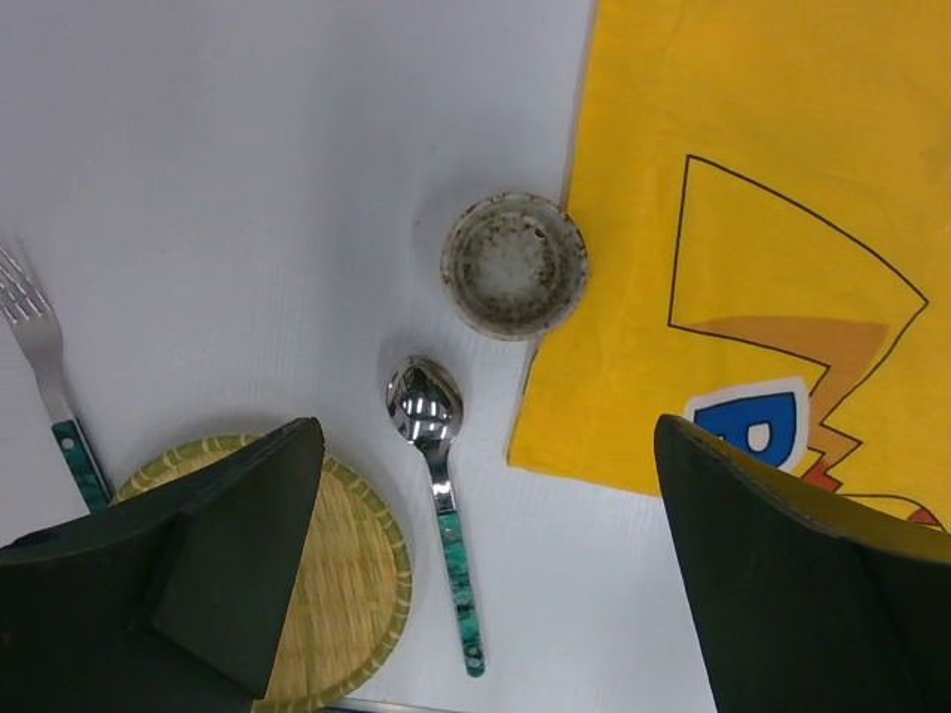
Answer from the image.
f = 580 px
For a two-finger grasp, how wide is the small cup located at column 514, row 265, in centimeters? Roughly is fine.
7

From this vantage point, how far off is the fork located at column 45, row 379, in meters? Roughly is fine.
0.32

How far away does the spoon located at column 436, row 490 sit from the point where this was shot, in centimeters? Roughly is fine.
34

